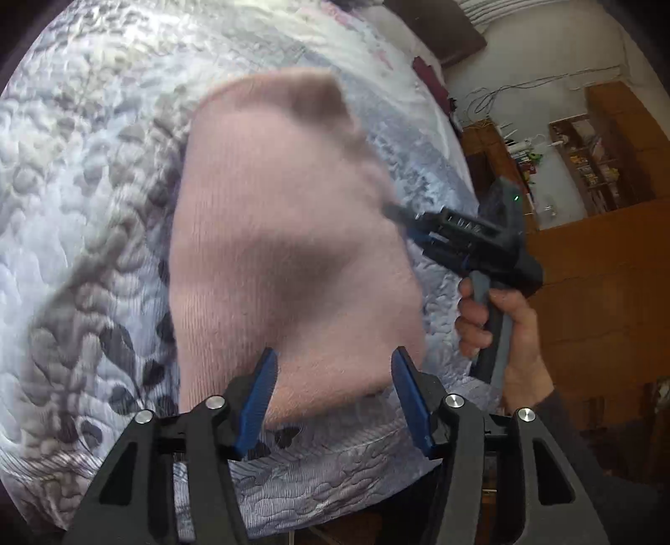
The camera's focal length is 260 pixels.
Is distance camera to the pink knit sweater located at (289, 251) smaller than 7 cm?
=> No.
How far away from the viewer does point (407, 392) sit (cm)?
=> 8.7 cm.
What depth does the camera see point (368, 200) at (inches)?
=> 8.8 in.
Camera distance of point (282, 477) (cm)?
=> 17.2 cm.
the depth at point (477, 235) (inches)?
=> 7.6 in.
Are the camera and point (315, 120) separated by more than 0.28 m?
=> No.
